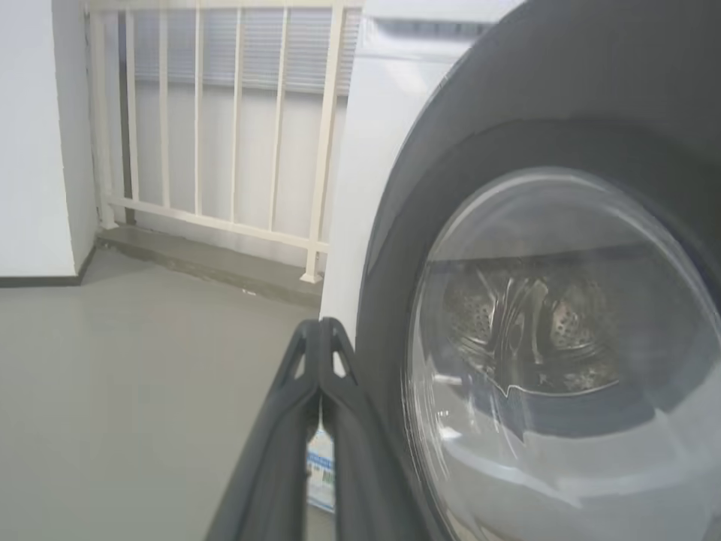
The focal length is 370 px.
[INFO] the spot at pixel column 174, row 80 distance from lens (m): 1.3
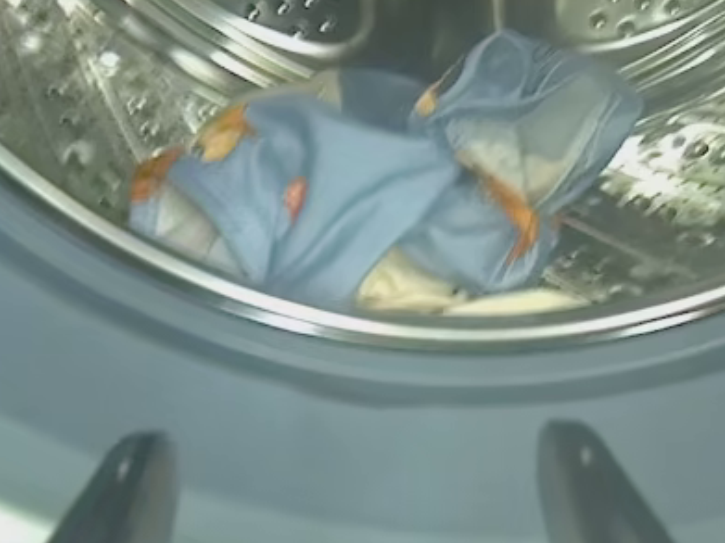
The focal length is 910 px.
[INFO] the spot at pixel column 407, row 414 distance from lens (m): 0.2
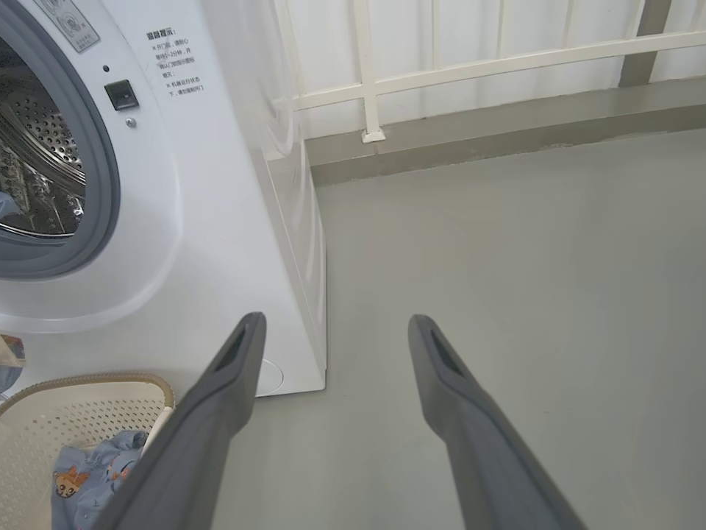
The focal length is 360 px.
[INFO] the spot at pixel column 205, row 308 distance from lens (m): 0.4
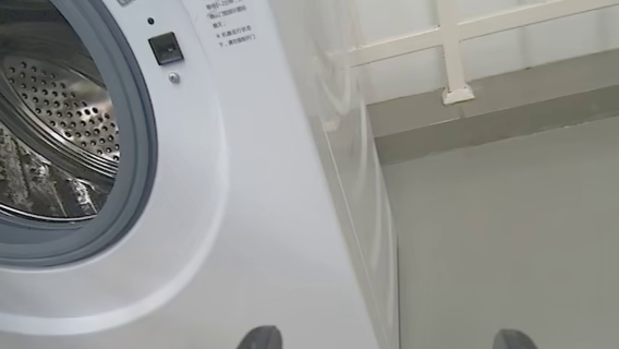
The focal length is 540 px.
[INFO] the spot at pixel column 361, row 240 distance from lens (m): 0.6
